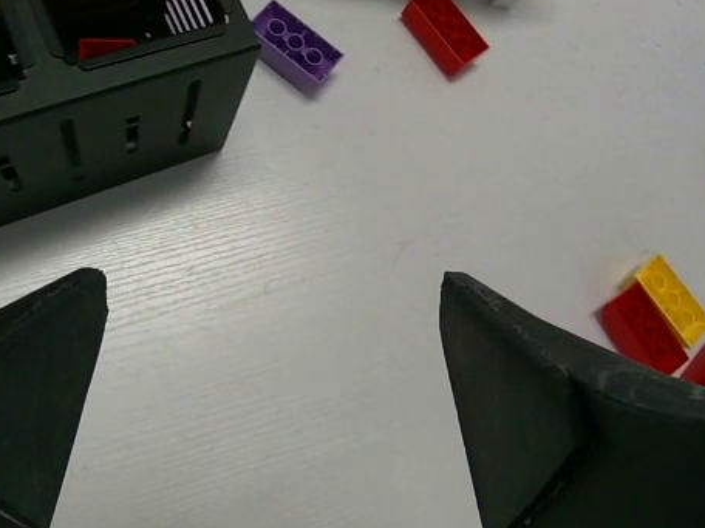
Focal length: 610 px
<question>right or left: where does the purple lego located at (297, 54) have to go to get to the red lego located at (435, 20)?</question>
<answer>right</answer>
<question>Would a finger opening of 7 cm be wide enough for the purple lego located at (297, 54)?</question>
<answer>yes</answer>
